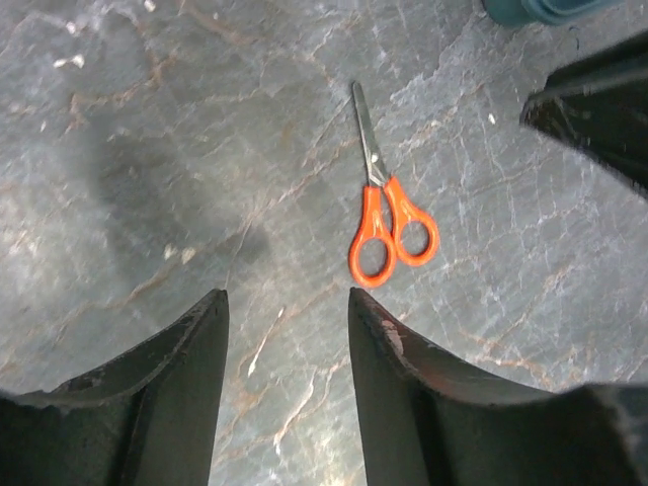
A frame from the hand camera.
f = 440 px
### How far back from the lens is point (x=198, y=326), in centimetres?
Approx. 10.4 centimetres

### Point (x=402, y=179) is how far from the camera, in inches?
Approx. 8.2 inches

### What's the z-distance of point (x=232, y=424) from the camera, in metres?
Approx. 0.195 metres

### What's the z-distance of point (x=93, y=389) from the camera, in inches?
Approx. 2.7 inches

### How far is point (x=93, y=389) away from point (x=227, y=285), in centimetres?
Approx. 11.4 centimetres

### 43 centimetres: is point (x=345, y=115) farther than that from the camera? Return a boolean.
False

